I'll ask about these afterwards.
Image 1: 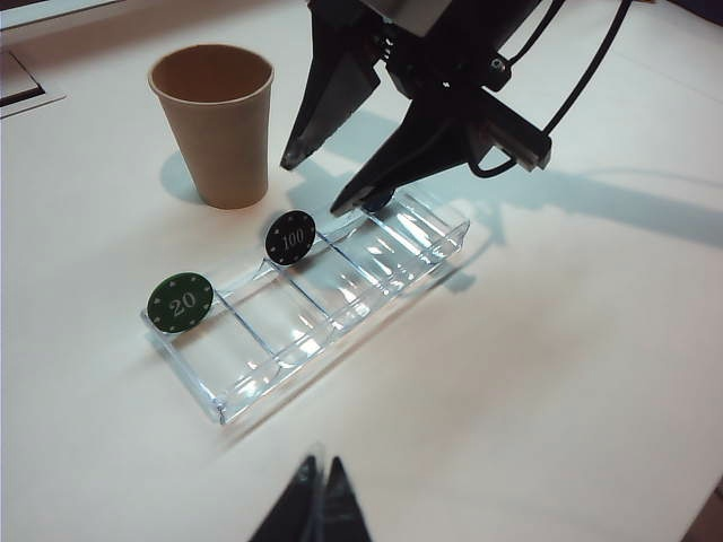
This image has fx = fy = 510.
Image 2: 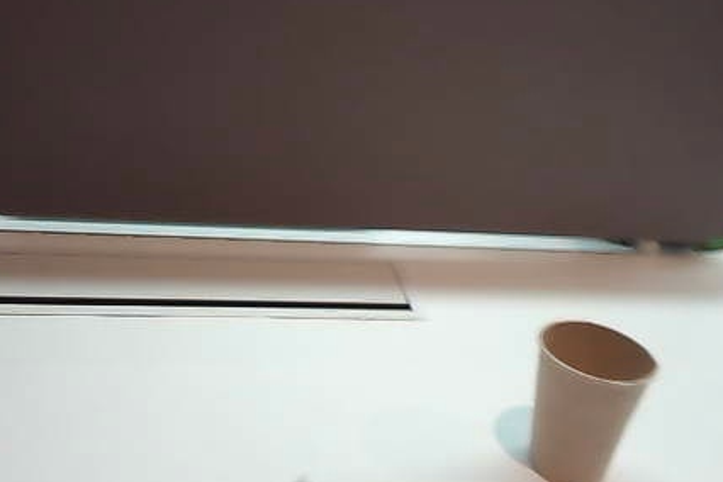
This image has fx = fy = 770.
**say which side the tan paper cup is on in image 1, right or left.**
left

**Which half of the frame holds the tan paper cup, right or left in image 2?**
right

